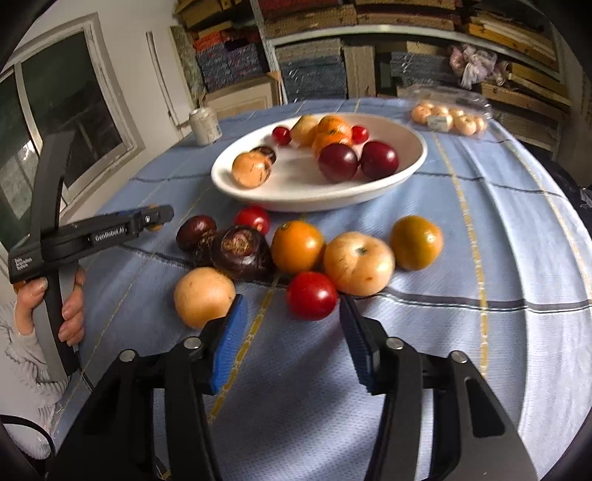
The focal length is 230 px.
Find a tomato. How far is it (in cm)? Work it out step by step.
Location: (311, 296)
Edges: (311, 271), (311, 320)
Apparent size = 320 − 271 = 49 px
Real size ≈ 2.9 cm
Depth = focal length × real size ÷ apparent size = 230 × 2.9 ÷ 49 = 13.6 cm
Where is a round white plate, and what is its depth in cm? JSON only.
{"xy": [296, 186], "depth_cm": 23.8}
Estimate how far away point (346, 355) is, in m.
0.12
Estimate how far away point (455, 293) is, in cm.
12.4
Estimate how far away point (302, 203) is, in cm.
17.2
